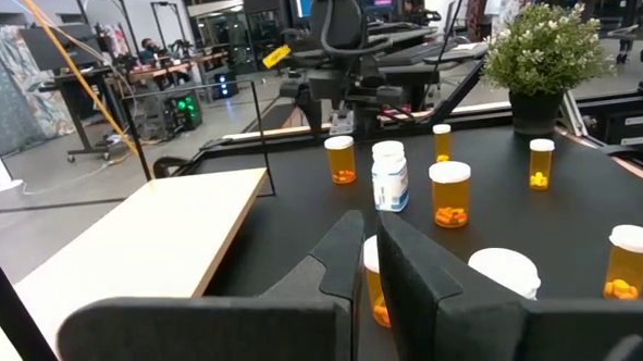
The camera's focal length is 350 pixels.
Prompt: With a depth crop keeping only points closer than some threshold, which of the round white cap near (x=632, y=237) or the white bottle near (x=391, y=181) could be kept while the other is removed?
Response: the round white cap

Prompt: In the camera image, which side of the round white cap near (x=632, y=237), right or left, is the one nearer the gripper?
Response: left

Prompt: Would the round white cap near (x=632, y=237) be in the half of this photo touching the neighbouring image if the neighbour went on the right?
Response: yes

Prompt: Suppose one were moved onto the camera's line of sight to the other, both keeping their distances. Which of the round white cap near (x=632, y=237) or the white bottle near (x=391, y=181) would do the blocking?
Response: the round white cap

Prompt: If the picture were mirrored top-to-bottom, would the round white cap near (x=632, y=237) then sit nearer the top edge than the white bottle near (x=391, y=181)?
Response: yes

